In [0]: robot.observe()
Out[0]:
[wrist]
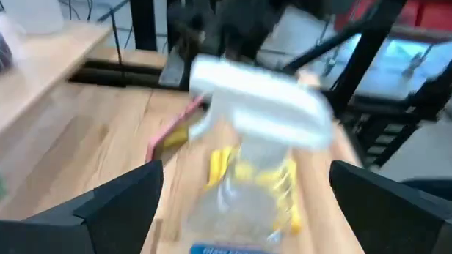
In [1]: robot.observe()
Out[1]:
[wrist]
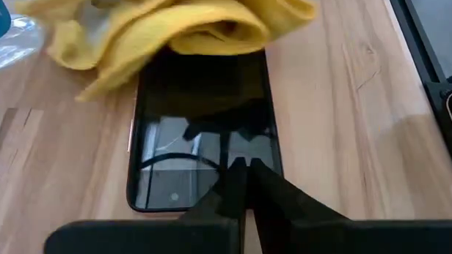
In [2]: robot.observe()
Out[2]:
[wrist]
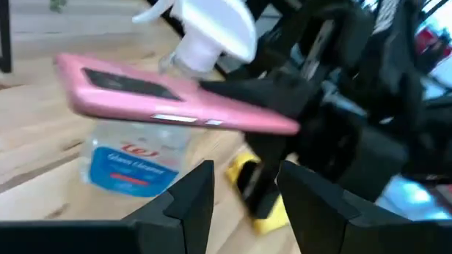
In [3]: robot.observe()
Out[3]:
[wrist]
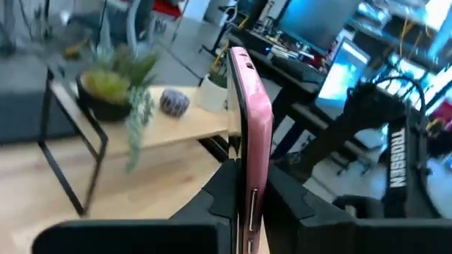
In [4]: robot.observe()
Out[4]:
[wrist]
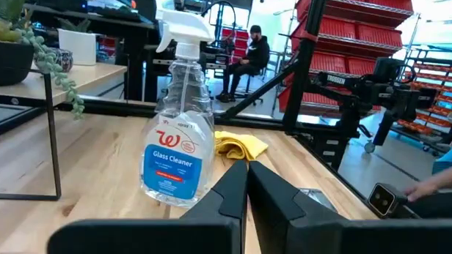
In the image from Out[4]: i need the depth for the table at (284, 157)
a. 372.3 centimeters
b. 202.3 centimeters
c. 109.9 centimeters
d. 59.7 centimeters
d
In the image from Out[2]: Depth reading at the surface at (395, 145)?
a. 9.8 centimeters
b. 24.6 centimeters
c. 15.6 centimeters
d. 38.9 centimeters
c
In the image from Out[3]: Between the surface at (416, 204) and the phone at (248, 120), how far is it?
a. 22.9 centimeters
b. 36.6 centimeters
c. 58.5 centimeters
b
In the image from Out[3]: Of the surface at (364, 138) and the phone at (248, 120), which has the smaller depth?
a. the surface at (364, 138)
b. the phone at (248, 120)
b
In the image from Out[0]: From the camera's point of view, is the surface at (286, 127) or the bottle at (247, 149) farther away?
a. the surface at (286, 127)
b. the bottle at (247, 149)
b
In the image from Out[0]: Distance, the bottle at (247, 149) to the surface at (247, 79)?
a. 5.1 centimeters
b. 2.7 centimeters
a
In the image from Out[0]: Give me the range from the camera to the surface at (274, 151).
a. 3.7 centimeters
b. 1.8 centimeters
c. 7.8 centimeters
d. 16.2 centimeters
d
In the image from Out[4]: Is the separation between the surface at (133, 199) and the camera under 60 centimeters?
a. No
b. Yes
b
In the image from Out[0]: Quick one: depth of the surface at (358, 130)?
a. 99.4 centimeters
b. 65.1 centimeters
b
